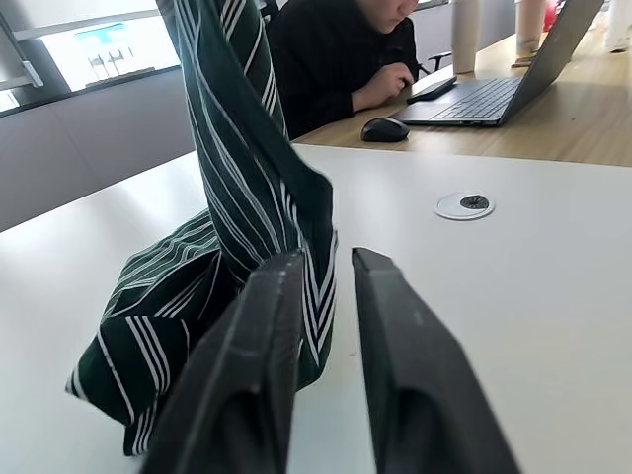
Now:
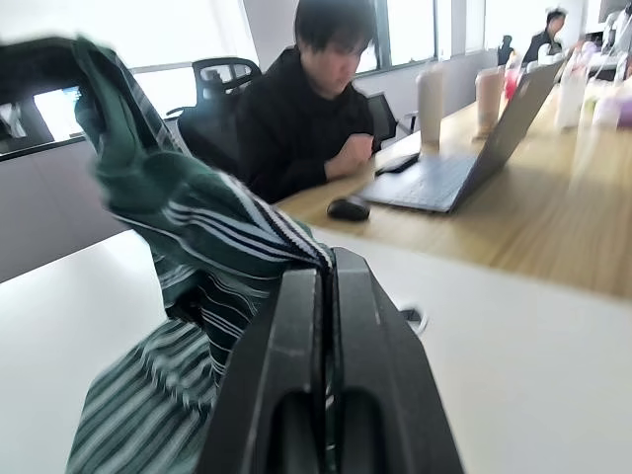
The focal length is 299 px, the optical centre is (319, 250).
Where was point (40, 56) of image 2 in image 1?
moved
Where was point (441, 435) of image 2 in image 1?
on the gripper
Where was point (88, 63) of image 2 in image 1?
moved
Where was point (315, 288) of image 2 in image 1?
on the gripper
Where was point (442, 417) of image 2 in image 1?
on the gripper
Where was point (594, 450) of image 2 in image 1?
out of view
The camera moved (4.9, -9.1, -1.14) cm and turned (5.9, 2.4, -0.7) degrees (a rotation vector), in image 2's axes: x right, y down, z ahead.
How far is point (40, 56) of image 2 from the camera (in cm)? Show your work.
Match in image 1: it moved, so can't triangulate
Depth by eye ~ 10.7 cm
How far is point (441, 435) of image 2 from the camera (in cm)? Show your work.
Match in image 1: it moves with the camera, so can't triangulate
Depth by eye ~ 4.9 cm
